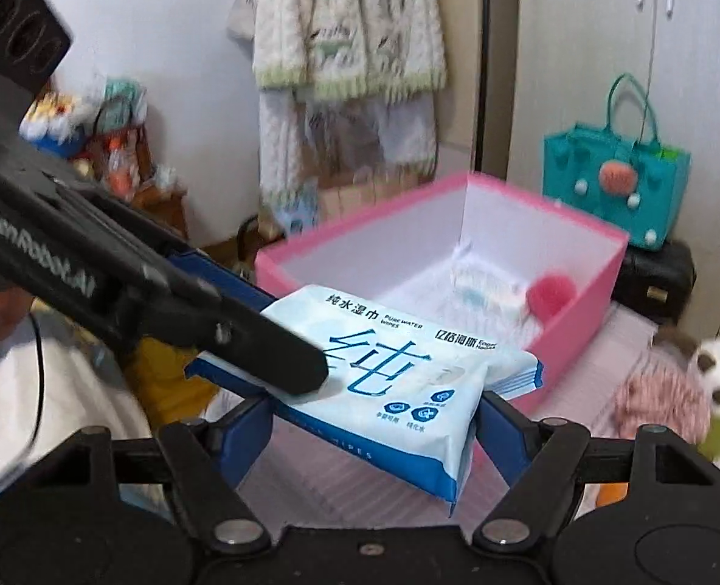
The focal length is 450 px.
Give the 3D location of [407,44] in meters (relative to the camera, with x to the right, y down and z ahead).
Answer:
(0.132, -0.706, 1.152)

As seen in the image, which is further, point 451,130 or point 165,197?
point 451,130

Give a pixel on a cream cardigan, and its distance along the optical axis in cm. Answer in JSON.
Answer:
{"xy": [346, 0], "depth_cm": 98.6}

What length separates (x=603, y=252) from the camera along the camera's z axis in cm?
40.8

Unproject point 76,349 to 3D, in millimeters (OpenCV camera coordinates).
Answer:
(-617, 121, 845)

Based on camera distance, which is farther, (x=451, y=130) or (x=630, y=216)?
(x=451, y=130)

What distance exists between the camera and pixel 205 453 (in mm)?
80

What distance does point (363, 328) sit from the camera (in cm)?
16.7

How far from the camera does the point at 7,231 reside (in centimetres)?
8.2

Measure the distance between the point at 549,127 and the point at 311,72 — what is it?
0.626 metres

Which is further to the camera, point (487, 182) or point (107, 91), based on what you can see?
point (107, 91)

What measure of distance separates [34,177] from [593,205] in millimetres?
993

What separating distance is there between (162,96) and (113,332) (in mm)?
1603

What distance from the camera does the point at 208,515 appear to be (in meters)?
0.059

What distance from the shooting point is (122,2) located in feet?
3.663

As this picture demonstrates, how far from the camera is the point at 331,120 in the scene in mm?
1684

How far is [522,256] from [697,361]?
8.96 inches

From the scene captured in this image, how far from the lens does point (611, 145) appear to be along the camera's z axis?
78.5cm
